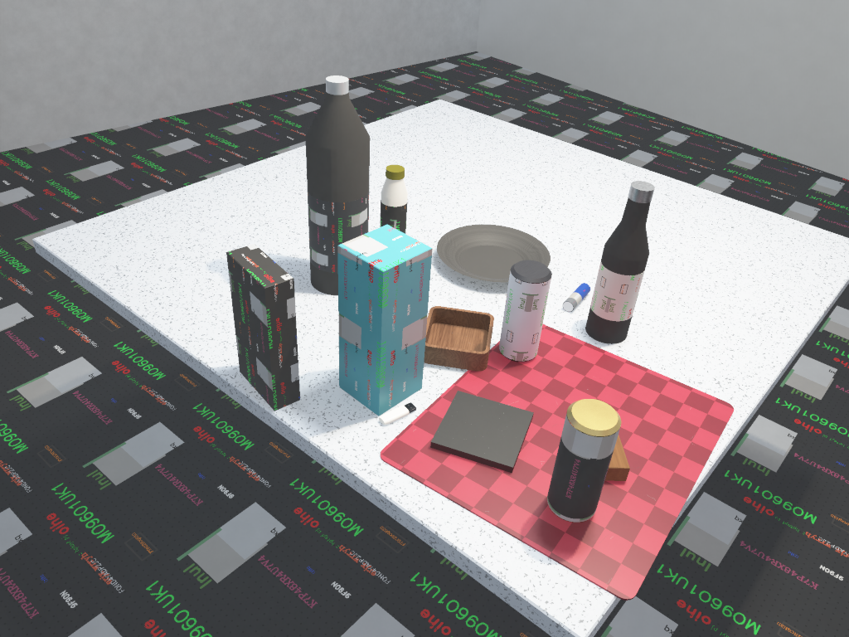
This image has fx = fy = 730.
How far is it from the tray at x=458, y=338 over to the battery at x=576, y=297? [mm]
208
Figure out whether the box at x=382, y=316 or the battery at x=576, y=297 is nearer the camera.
box
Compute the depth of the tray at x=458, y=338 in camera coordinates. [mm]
1020
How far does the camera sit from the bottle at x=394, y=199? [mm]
1160
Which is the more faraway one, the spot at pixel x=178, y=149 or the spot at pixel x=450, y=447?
spot at pixel x=178, y=149
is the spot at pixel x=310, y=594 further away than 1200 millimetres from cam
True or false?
true
